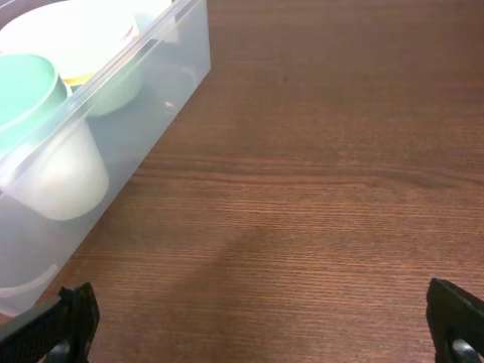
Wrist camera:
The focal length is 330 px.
(1) the move, not forward, that aims the claw at the green bowl at (2, 94)?
Options: left by 165 millimeters; down by 35 millimeters | right by 165 millimeters; down by 35 millimeters | left by 165 millimeters; up by 35 millimeters | right by 165 millimeters; up by 35 millimeters
Solution: left by 165 millimeters; up by 35 millimeters
(2) Right or left: which way to slide the gripper toward the container at (5, 247)?
Options: right | left
Solution: left
(3) In the approach direction, what's the distance between the fingertips and the container at (5, 247)?
Options: 148 millimeters | 75 millimeters | 295 millimeters
Solution: 75 millimeters
(4) What is the distance between the camera and the green bowl at (2, 94)?
Options: 211 millimeters | 800 millimeters | 1559 millimeters | 410 millimeters
Solution: 211 millimeters
